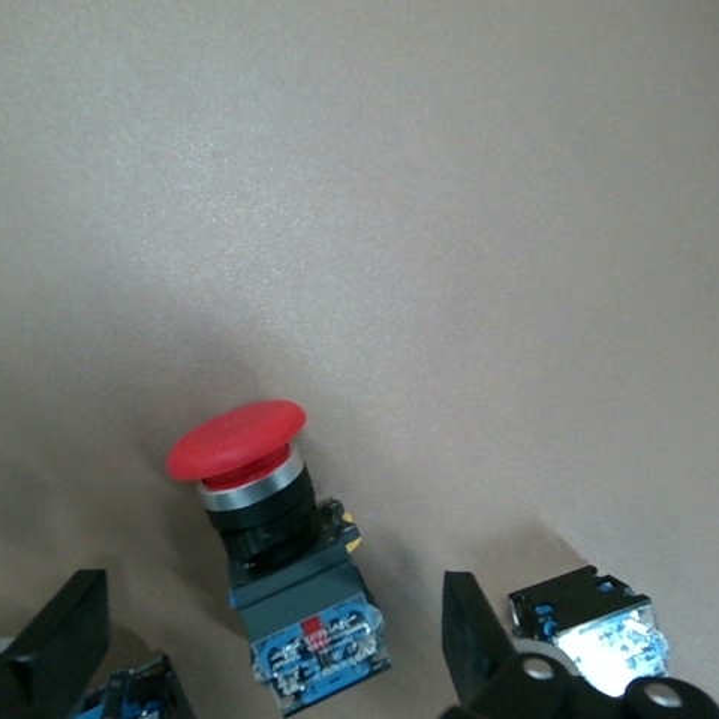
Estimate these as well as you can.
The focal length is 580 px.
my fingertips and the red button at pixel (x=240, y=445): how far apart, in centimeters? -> About 4.8 cm
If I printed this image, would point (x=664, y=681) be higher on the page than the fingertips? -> No
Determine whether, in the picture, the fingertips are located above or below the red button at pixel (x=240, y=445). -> Below
